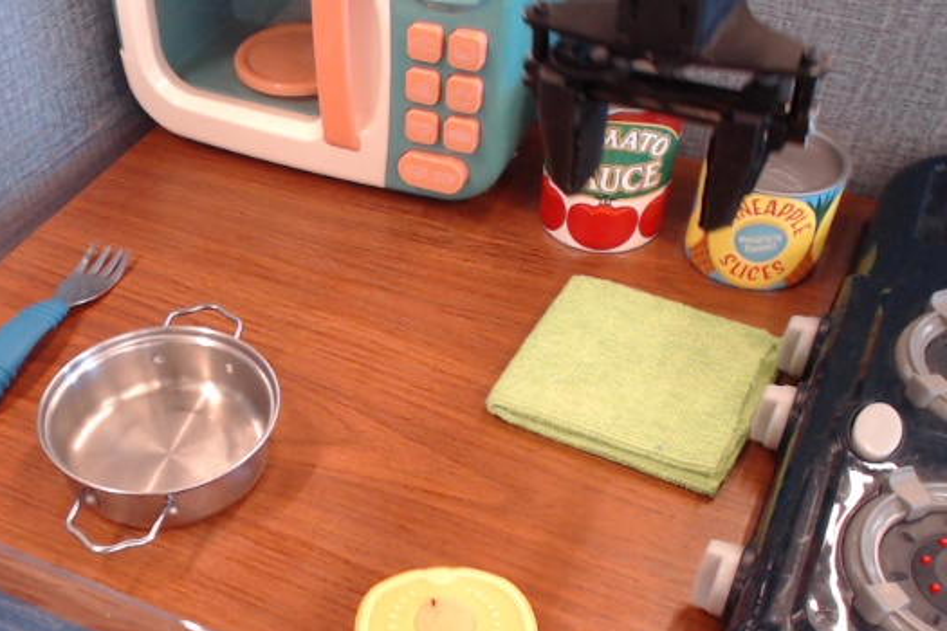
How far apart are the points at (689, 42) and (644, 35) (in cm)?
1.5
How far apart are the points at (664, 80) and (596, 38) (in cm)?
2.9
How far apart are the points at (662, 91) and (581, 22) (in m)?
0.036
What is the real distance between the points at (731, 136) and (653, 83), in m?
0.036
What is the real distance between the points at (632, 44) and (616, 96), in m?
0.027
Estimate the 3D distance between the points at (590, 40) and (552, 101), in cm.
2.7
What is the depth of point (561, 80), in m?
0.383
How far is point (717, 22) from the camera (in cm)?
35.8
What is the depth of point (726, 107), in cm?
36.2
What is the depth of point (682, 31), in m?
0.346
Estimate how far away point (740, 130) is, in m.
0.354
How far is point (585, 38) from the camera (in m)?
0.370
